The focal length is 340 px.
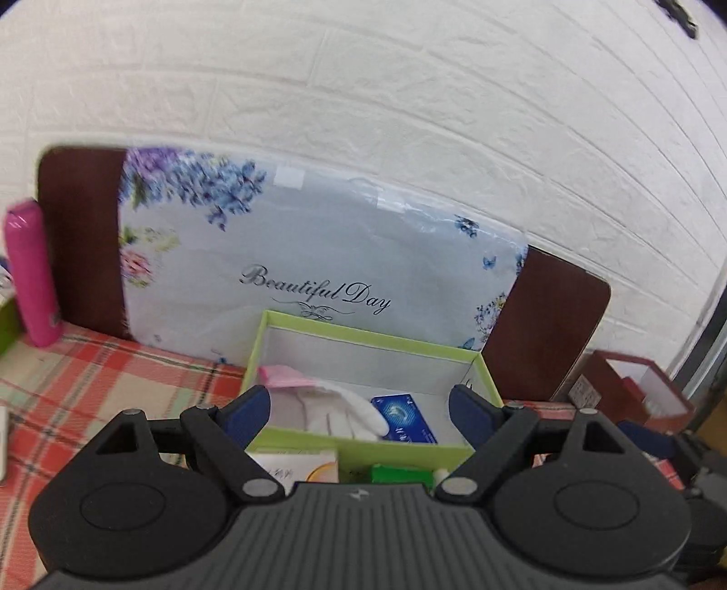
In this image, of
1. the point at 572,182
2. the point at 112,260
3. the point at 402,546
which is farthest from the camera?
the point at 572,182

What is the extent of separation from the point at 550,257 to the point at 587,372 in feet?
0.91

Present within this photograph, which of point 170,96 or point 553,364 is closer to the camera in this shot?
point 170,96

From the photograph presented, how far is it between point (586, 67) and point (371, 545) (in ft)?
1.65

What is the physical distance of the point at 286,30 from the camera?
248mm

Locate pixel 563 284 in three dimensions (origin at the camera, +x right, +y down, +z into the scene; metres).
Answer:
(0.286, -0.031, 0.411)

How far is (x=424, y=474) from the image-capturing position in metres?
0.28

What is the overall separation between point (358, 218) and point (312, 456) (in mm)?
232

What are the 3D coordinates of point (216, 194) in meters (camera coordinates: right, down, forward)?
(-0.144, -0.114, 0.308)

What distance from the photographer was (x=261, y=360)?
1.178ft

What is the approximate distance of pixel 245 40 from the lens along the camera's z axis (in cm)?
24.8

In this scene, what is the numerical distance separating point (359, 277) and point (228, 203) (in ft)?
0.53

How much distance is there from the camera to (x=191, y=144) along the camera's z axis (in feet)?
0.98

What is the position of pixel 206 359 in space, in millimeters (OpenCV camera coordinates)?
(-200, 68, 408)

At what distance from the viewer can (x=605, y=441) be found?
0.07 m

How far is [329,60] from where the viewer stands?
0.27 meters

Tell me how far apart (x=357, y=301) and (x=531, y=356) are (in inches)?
11.45

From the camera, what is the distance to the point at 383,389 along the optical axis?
437 mm

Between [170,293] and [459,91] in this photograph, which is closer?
[459,91]

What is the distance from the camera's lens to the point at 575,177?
0.35 m

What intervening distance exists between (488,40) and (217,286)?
0.41 meters

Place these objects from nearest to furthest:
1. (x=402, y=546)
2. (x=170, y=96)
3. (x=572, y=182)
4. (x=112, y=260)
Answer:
(x=402, y=546) < (x=170, y=96) < (x=112, y=260) < (x=572, y=182)

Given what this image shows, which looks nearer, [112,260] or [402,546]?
[402,546]
